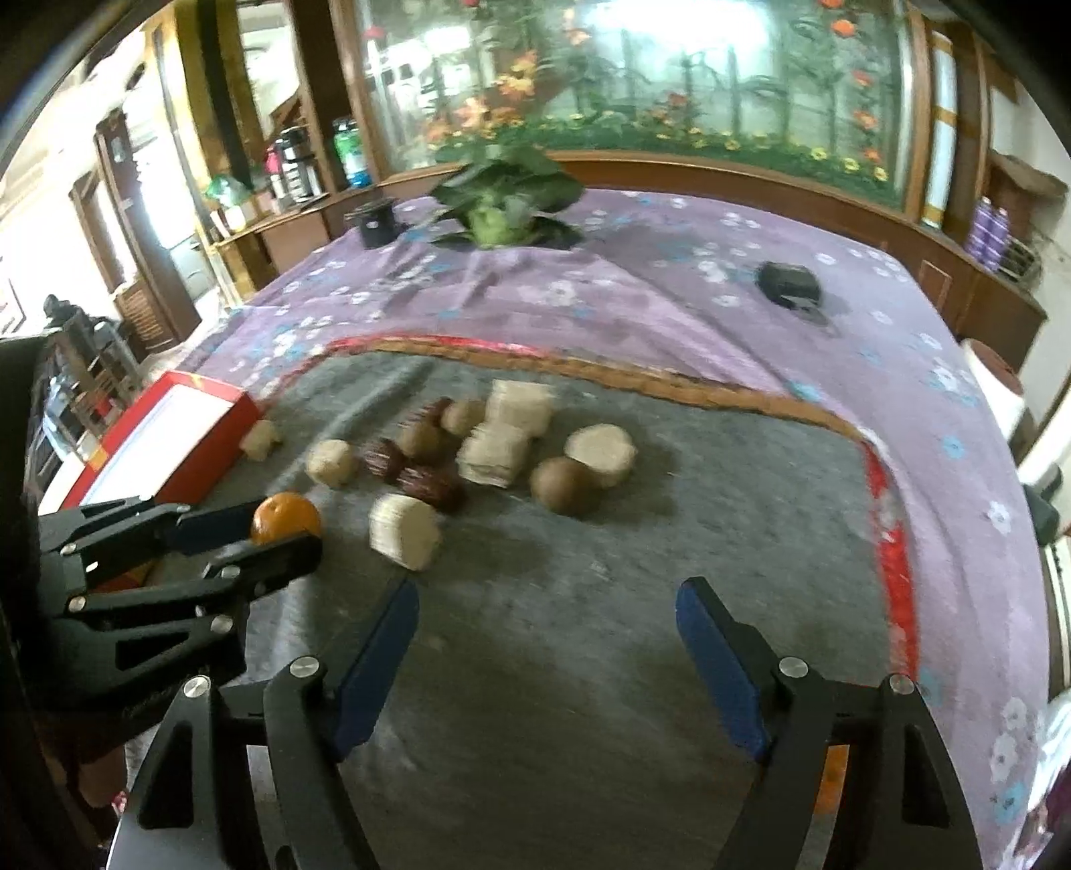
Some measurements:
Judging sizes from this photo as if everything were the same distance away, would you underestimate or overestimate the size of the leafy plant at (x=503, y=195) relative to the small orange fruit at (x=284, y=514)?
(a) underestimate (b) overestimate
(a)
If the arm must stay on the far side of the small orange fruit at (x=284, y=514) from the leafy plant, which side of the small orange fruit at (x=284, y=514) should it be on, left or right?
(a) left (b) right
(a)
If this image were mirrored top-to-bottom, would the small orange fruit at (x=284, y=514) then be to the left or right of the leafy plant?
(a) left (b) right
(a)
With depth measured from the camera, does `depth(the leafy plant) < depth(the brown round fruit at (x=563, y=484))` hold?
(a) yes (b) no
(b)
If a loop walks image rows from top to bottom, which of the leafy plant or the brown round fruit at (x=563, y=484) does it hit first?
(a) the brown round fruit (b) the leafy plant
(b)
